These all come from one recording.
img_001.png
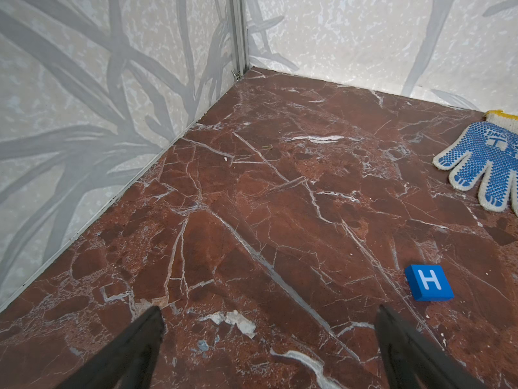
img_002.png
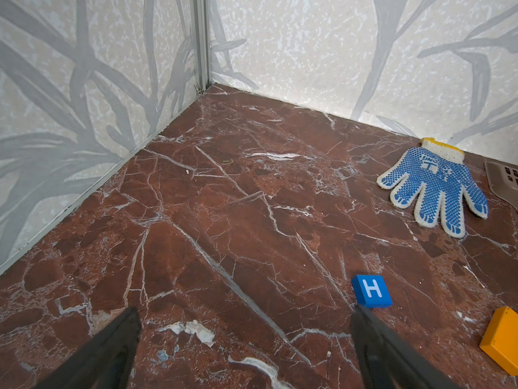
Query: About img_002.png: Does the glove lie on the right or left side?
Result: Right
